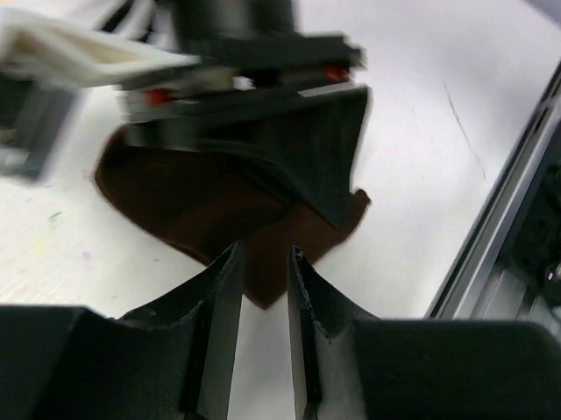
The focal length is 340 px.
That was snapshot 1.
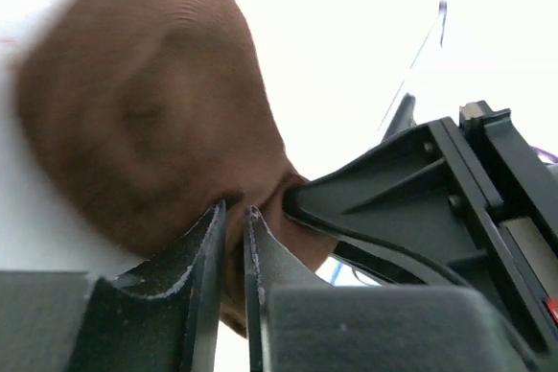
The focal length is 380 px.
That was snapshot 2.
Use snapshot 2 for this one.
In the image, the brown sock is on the left.
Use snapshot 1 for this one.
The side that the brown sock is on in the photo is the left.
